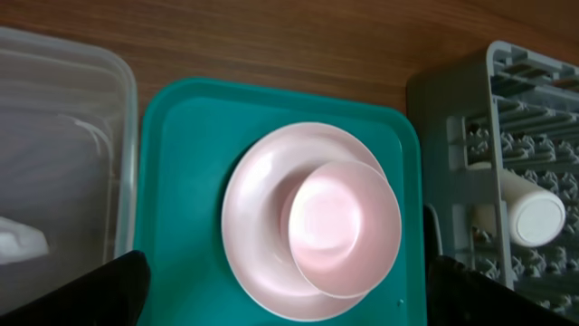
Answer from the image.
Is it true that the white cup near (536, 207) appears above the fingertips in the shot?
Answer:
Yes.
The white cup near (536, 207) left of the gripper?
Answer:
No.
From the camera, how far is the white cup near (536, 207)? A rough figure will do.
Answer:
I'd say 27 cm.
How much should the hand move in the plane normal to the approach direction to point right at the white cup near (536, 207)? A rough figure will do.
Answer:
Move the gripper 23 cm right and 8 cm down.
